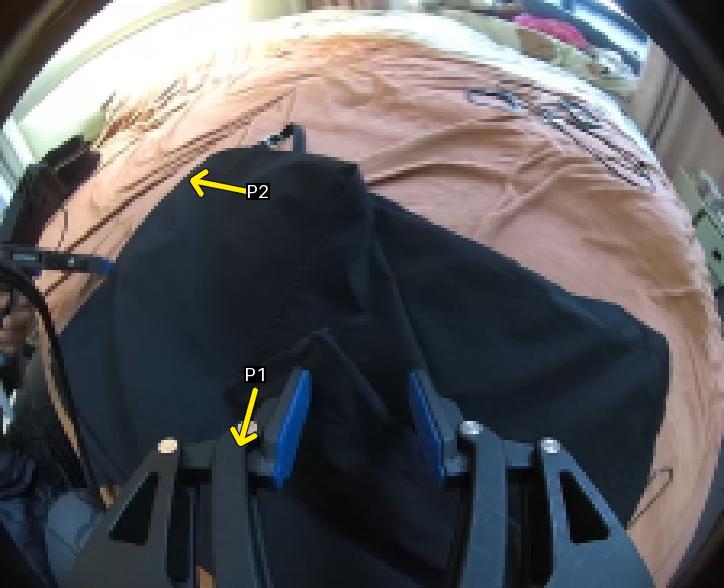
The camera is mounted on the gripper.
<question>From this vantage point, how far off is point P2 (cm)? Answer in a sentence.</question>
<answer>Point P2 sits about 24.5cm away.</answer>
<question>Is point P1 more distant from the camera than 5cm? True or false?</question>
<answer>true</answer>
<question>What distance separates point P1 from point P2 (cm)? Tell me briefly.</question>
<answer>Close to 28.2cm.</answer>
